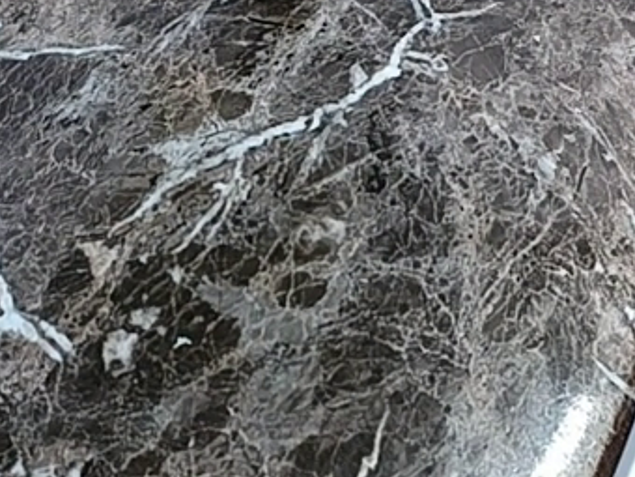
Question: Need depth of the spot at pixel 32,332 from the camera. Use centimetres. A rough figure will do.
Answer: approx. 21 centimetres

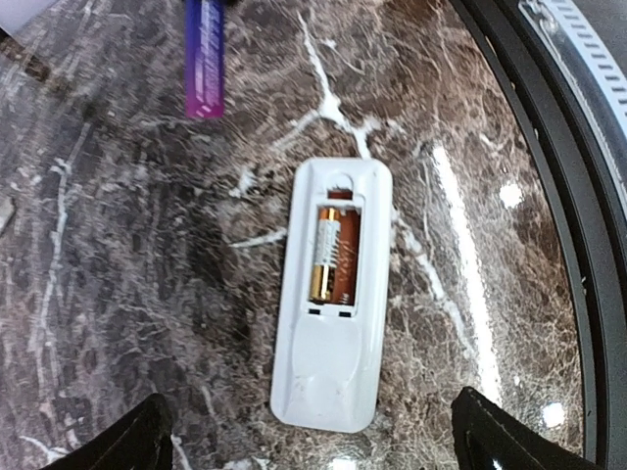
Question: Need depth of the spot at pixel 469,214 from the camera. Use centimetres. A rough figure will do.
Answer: approx. 16 centimetres

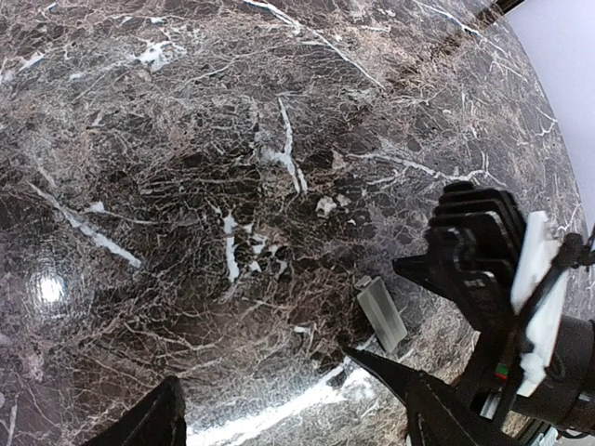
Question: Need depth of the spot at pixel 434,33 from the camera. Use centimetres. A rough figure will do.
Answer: approx. 32 centimetres

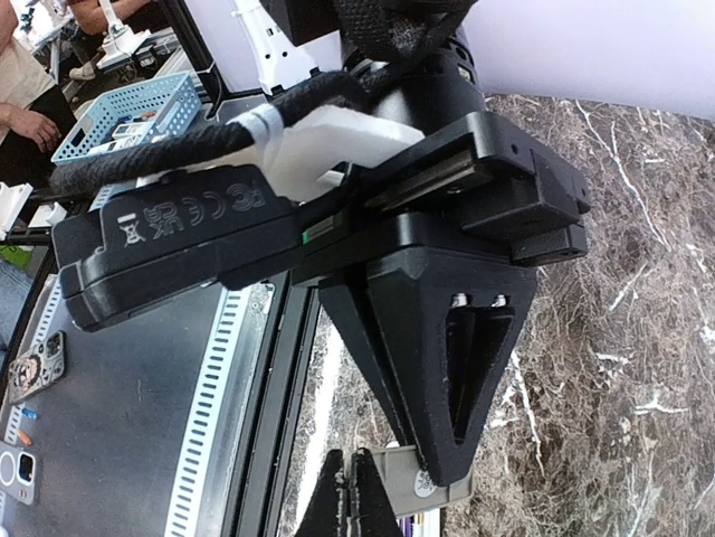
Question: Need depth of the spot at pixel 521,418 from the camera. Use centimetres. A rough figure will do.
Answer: approx. 32 centimetres

